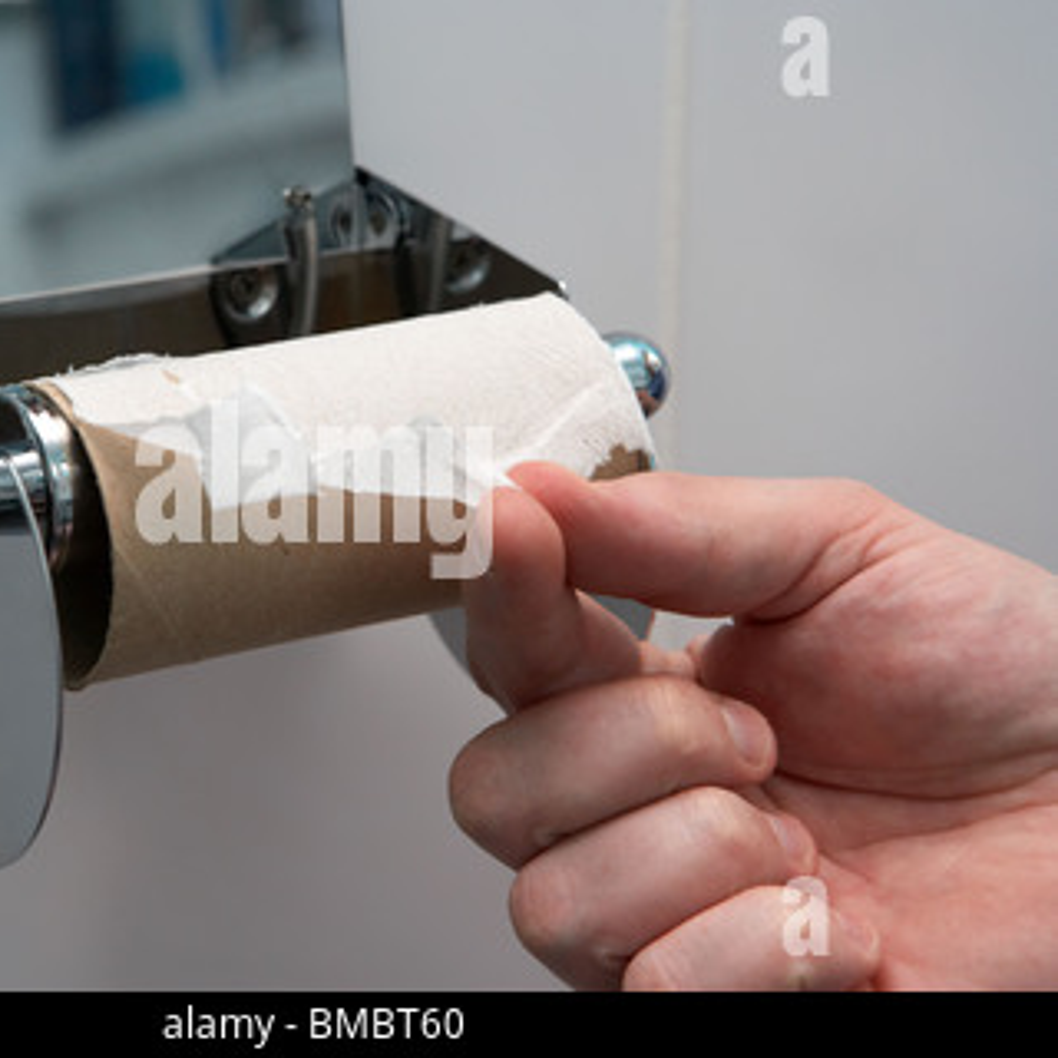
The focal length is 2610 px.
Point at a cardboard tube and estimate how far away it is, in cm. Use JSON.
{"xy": [312, 484], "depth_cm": 42.3}
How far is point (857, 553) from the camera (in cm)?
48.7
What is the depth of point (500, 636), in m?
0.44
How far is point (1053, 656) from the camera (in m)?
0.49
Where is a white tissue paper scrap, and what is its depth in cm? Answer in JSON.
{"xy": [381, 408], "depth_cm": 43.2}
